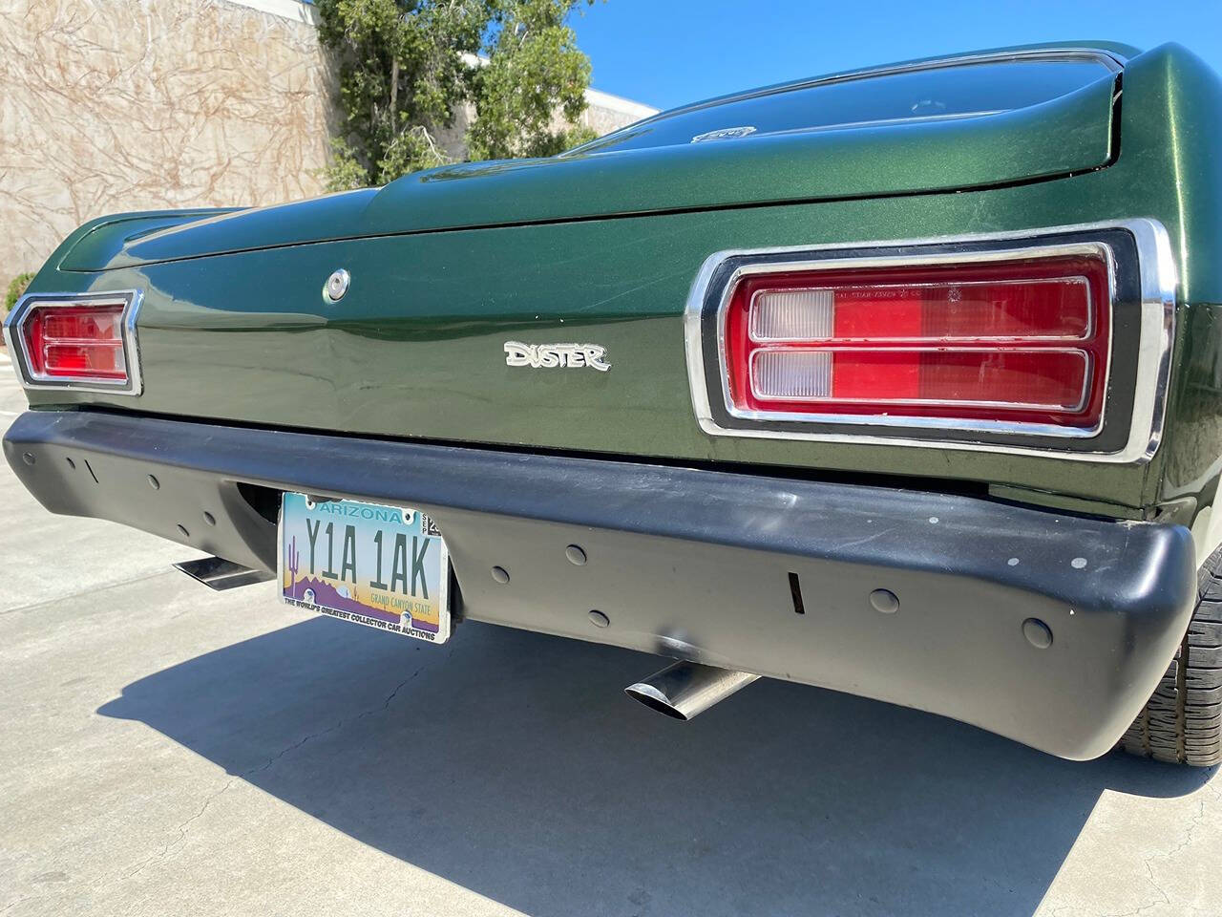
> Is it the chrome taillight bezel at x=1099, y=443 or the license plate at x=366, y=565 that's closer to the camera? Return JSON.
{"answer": "chrome taillight bezel"}
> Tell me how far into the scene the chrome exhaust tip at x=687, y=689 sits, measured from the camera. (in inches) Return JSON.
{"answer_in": 50.1}
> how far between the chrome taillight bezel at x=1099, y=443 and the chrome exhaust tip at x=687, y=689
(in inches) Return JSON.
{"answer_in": 17.3}
